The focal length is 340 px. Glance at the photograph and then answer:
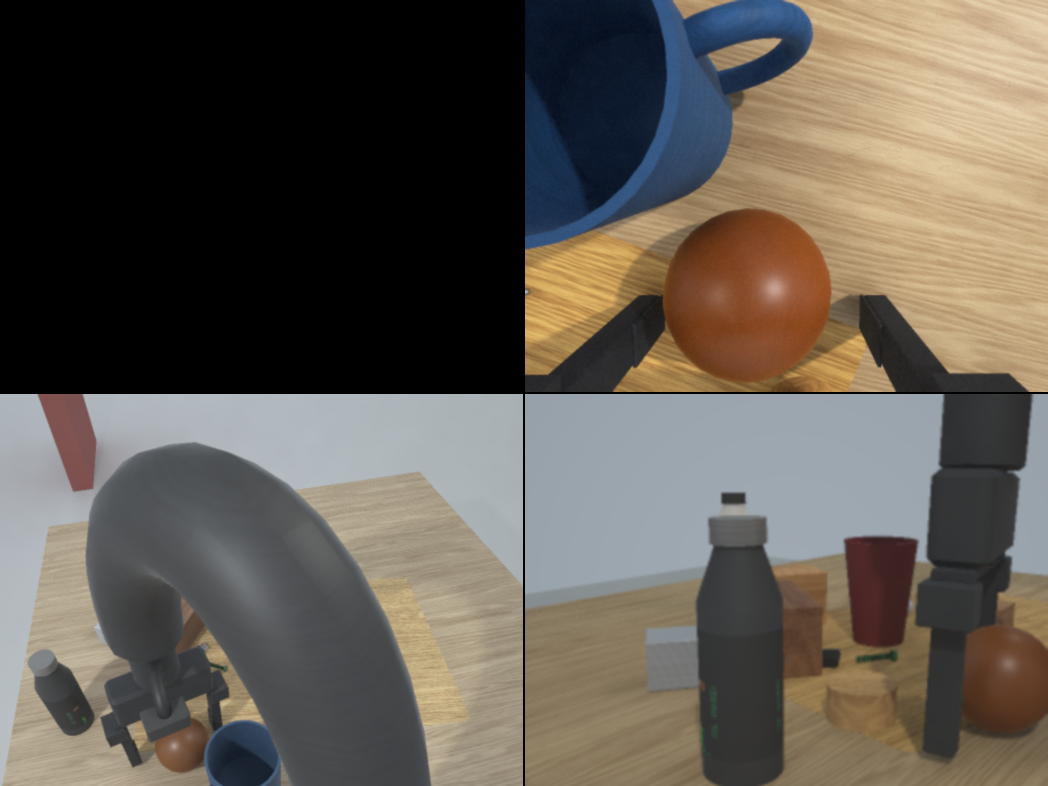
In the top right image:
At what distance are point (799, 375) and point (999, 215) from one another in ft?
0.43

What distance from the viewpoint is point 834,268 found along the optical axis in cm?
17.5

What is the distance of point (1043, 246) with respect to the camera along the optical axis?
177mm

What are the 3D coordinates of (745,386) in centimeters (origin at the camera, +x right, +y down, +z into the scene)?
(-2.2, 10.0, 18.0)

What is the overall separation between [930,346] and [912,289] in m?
0.03

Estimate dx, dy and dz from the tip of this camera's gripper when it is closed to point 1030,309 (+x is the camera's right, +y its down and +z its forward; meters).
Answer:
(0.140, 0.002, 0.009)

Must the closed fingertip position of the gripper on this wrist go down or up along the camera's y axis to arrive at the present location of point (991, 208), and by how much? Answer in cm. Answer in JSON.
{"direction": "up", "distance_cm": 5.1}

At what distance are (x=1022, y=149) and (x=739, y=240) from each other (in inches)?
5.91

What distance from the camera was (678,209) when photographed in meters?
0.17

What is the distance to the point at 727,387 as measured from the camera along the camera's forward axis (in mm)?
179

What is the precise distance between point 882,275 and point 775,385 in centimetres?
8.0

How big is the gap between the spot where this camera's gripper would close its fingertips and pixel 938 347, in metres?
0.10

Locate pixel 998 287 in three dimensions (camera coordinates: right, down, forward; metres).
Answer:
(0.111, 0.048, 0.179)

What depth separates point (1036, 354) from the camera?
0.18 m

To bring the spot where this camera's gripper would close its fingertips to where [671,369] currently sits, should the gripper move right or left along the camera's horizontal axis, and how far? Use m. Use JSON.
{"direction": "left", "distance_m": 0.048}

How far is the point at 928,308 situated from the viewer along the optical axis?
17.9 cm

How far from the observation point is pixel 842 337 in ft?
0.59

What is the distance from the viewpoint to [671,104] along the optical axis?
0.08 metres

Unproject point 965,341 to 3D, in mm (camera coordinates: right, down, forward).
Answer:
(95, 77, 181)

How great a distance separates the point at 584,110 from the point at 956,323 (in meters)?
0.21

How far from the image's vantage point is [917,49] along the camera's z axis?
166 mm

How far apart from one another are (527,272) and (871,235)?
0.17 meters
